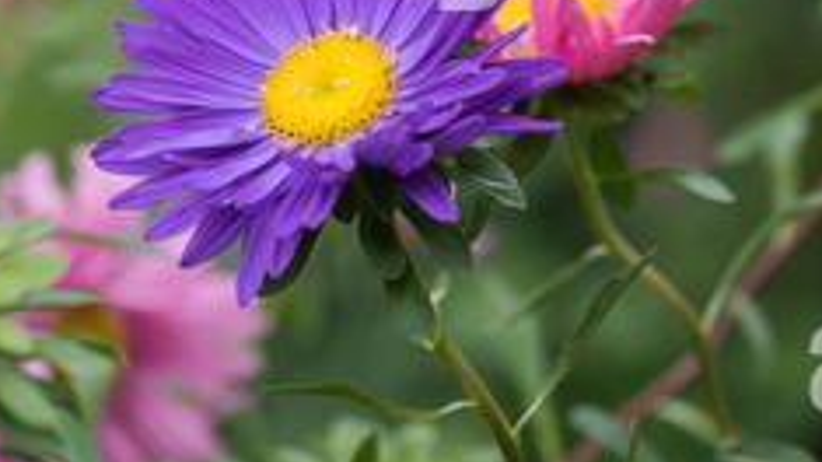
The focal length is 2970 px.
In the real world, how wide is the yellow disc floret at pixel (327,89) in centimeters?
=> 1.9
What's the depth of the purple aster flower at pixel (313,68) in this frame in centimeters?
=> 43.0
Which one is deeper in the image, the yellow disc floret at pixel (327,89) or the pink aster flower at pixel (145,330)?
=> pink aster flower
